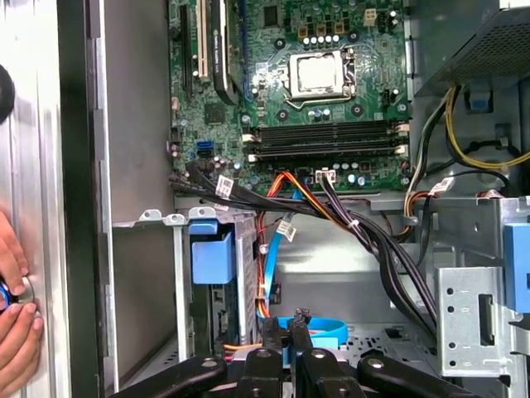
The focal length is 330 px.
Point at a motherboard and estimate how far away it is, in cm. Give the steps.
Pixel: (286, 84)
Endpoints: (171, 96), (407, 96)
Apparent size = 407 - 171 = 236 px
Real size: about 24.3 cm
Depth = focal length * real size / apparent size = 330 * 24.3 / 236 = 34.0 cm
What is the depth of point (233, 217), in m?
0.233
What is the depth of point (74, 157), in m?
0.196
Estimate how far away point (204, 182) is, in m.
0.287
